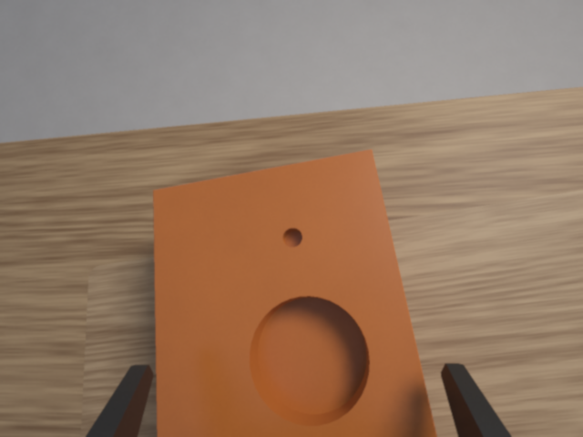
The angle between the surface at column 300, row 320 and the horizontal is 0°.
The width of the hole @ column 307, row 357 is 5 centimeters.
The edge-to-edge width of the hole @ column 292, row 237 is 1 centimeter.
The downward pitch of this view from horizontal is 73°.
